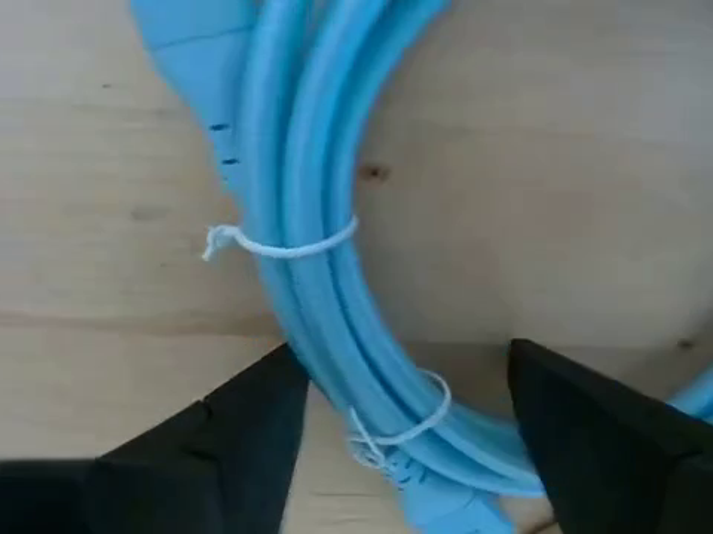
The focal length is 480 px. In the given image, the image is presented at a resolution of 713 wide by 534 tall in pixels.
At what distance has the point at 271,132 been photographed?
7.6 cm

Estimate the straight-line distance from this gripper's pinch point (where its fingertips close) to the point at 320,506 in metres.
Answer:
0.047

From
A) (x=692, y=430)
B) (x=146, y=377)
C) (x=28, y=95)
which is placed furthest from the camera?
(x=146, y=377)

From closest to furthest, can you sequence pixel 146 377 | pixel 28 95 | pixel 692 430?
pixel 692 430, pixel 28 95, pixel 146 377

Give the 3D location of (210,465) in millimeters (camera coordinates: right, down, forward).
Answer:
(-18, 24, 57)

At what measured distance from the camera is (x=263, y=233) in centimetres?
8.1

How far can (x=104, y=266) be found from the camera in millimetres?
97

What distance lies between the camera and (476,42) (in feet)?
0.268

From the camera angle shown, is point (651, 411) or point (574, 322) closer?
point (651, 411)

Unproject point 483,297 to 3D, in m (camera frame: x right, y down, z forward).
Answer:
(0.026, 0.006, 0.100)

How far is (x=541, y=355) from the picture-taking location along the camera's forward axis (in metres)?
0.095

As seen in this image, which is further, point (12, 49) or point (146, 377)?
point (146, 377)

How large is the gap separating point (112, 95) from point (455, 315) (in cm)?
7.7

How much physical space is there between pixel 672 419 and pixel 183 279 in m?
0.088

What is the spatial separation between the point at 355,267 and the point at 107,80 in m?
0.054

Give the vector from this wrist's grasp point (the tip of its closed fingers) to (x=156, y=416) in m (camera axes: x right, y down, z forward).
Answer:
(-0.057, 0.014, 0.002)

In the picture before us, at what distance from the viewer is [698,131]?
0.087 meters

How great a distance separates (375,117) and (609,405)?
6.1 centimetres

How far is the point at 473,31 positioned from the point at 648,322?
0.071 m

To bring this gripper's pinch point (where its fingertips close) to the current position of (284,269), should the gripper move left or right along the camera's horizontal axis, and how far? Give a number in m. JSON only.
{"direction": "left", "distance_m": 0.024}

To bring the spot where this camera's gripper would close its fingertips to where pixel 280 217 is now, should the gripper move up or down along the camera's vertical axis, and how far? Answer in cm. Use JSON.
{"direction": "up", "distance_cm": 2.9}

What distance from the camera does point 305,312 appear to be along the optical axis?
8.6 centimetres

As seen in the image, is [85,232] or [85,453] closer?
[85,232]

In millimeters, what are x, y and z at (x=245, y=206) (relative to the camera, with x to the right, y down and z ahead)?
(-19, -10, 81)

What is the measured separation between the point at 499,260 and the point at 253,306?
51mm

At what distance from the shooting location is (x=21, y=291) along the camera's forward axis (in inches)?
3.89

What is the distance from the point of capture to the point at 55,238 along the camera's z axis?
95mm
